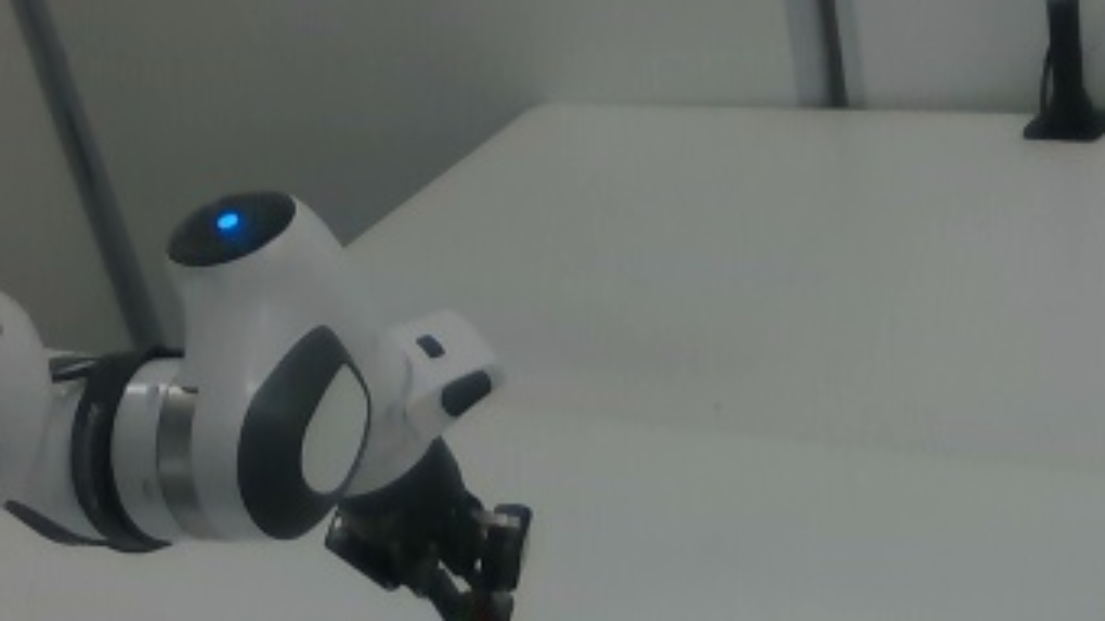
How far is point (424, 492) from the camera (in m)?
1.144
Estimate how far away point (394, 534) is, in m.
1.157
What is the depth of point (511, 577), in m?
1.215
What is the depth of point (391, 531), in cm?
115.5
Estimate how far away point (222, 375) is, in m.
0.980
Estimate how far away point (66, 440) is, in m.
1.000
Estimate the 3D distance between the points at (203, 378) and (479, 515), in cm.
24.5
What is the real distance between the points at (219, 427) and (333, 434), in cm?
6.2
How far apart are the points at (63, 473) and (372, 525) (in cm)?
20.3
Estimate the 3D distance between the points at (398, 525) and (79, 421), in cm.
21.3
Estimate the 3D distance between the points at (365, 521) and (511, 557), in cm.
9.6
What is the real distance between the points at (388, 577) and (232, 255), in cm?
31.0
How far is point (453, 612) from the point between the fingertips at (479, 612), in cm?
1.7
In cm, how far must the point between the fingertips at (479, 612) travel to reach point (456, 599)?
1.8
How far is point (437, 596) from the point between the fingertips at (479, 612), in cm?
3.5
